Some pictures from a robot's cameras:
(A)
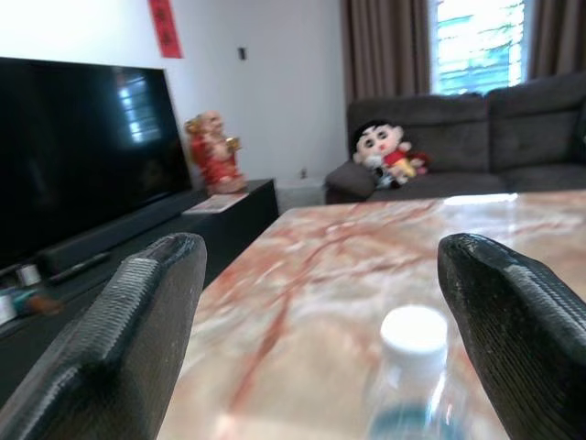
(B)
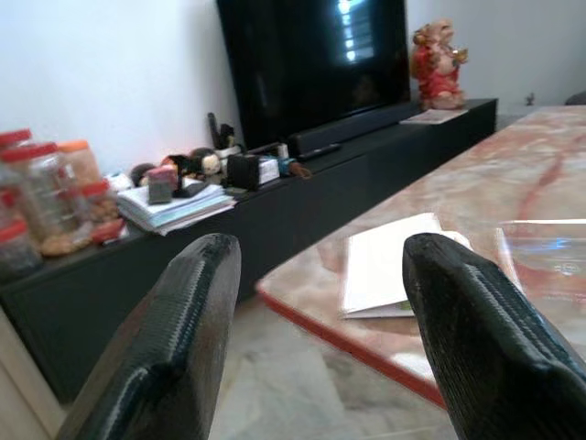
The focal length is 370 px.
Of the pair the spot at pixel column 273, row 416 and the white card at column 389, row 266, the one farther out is the spot at pixel column 273, row 416.
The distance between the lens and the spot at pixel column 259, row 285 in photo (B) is 13.8 inches.
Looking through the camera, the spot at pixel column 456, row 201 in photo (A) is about 30.2 inches away.
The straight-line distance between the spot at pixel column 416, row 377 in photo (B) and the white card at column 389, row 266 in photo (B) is 3.9 inches.
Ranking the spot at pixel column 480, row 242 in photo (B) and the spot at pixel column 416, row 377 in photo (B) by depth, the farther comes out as the spot at pixel column 480, row 242 in photo (B).
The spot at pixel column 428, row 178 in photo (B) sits 21.6 inches from the camera.
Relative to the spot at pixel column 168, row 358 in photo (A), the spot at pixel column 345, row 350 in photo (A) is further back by 11.8 inches.
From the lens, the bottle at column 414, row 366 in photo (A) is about 6.4 inches away.
